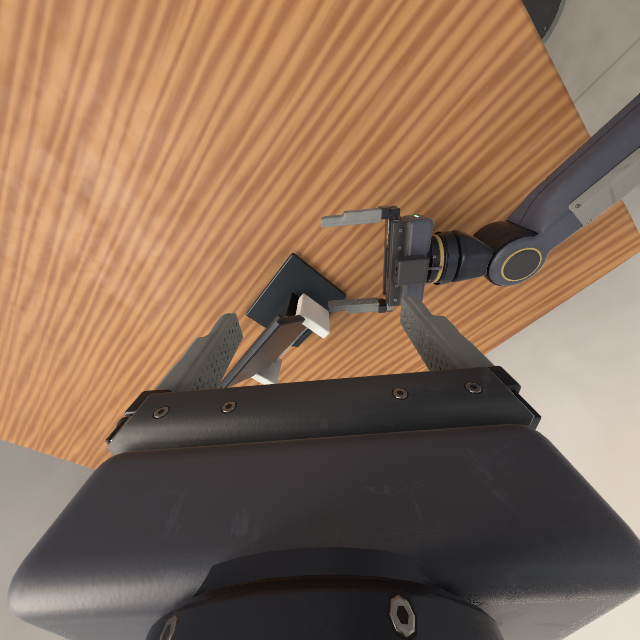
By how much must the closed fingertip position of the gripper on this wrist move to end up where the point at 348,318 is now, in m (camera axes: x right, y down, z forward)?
(0.059, -0.002, 0.324)

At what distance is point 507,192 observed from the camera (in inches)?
14.62

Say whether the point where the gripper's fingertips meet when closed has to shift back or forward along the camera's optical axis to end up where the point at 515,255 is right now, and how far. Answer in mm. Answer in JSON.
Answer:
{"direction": "forward", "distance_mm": 112}

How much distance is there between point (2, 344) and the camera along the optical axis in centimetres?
52.4

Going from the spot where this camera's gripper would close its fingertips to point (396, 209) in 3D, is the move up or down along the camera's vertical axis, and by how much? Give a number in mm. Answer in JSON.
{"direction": "up", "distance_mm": 130}

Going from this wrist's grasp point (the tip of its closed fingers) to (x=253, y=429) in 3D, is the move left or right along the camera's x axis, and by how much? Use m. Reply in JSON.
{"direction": "left", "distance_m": 0.017}

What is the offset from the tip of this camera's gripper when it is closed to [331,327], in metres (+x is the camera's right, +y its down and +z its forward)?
(0.025, 0.017, 0.336)

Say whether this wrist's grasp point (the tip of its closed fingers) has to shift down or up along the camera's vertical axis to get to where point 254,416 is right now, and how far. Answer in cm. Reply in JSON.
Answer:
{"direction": "down", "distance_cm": 2.9}

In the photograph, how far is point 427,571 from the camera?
0.124 ft

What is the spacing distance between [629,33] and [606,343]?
3.647ft

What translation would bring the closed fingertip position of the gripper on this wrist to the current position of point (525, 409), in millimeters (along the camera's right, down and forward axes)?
(53, 24, -103)

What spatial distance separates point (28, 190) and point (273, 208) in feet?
1.247

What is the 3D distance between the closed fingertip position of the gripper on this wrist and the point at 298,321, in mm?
129

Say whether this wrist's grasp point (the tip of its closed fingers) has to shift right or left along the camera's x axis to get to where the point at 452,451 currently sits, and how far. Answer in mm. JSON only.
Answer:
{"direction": "right", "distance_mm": 30}

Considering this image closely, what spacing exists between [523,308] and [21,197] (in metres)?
0.899

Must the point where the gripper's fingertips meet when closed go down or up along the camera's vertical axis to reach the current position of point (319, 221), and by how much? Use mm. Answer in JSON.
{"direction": "up", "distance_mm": 161}

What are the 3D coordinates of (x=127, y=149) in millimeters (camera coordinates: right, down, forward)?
(-278, -246, 344)

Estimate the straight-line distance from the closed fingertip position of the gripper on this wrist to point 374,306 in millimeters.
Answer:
203

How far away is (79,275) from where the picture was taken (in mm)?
442

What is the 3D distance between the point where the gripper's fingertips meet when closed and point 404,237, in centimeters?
18.7
